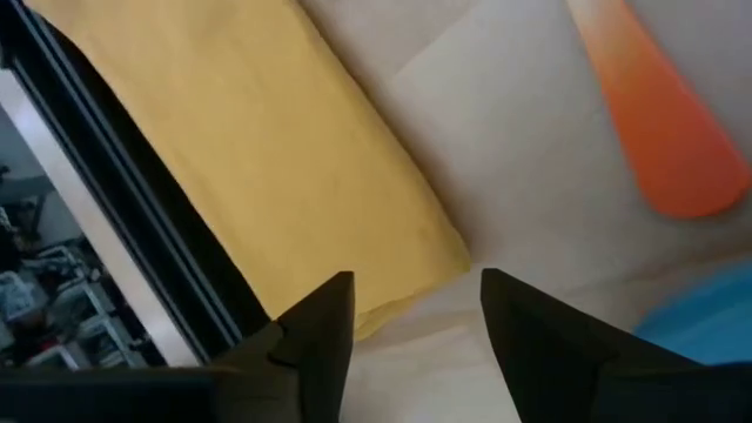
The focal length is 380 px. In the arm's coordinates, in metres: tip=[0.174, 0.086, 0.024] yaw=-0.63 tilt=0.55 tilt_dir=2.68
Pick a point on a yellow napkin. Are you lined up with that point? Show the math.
Yellow napkin: at (282, 153)
Where the gripper would land: (457, 232)
Gap right in the image: about -0.076 m
Gap up in the image: about 0.020 m
Image right, in the arm's axes = (cos(yaw), sin(yaw)) = (cos(-0.63), sin(-0.63)) = (0.808, -0.589)
Image up, in the arm's axes = (-sin(yaw), cos(yaw)) = (0.589, 0.808)
Move = gap right * image right + gap up * image up = -0.076 * (0.808, -0.589) + 0.020 * (0.589, 0.808) = (-0.050, 0.061) m
Goal = tip + move = (0.174, 0.086) + (-0.050, 0.061) = (0.124, 0.147) m
Length of the move = sqrt((-0.050)^2 + 0.061^2) = 0.079 m
Lined up (within 0.02 m)? 0.079 >= 0.02, so no
